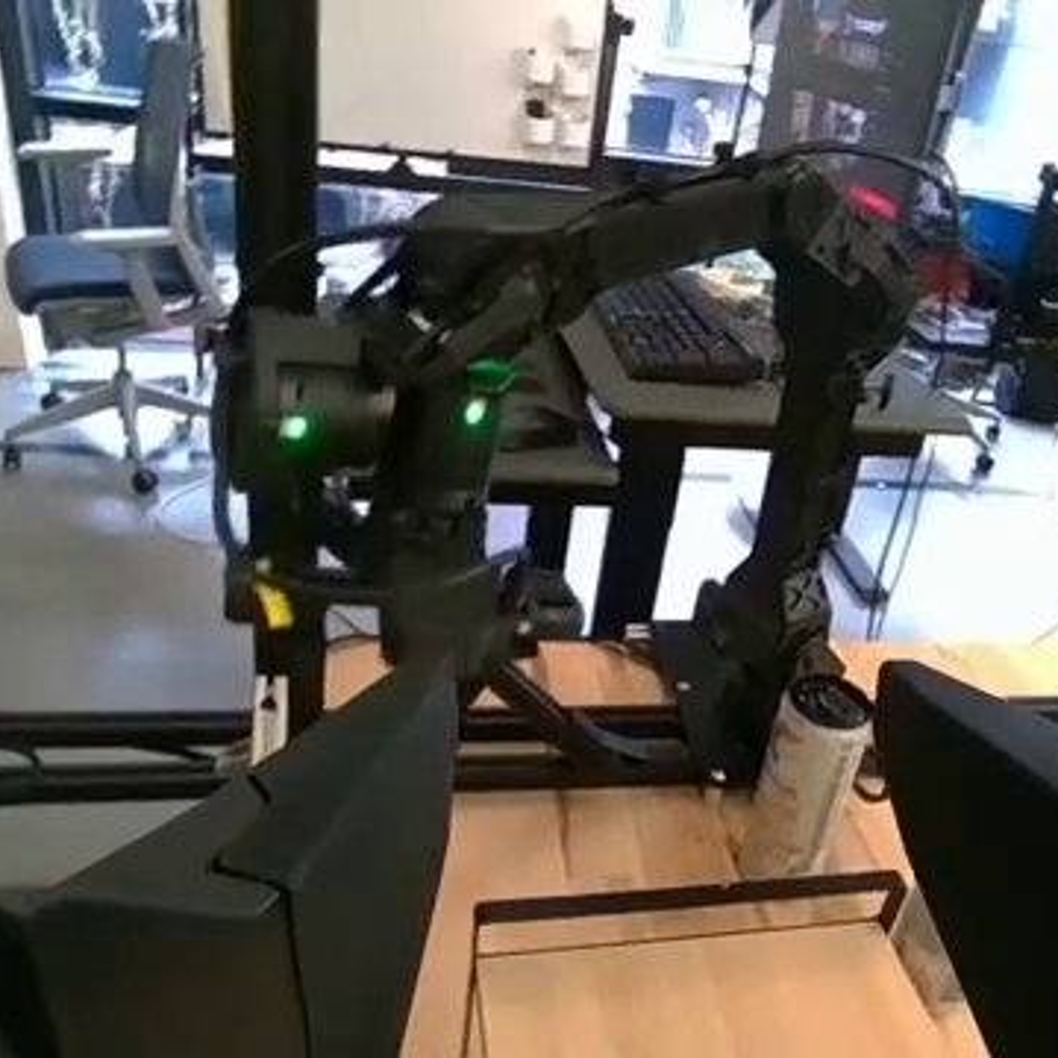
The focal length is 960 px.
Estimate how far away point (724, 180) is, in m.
0.485
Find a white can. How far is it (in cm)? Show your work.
Pixel: (824, 721)
Opposite edges: (763, 767), (846, 795)
Apparent size = sqrt((846 - 763)^2 + (795 - 767)^2) = 88 px
True size ≈ 5.5 cm
Distance = focal length * true size / apparent size = 960 * 5.5 / 88 = 60.0 cm
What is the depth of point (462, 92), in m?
2.949
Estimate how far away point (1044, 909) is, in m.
0.075
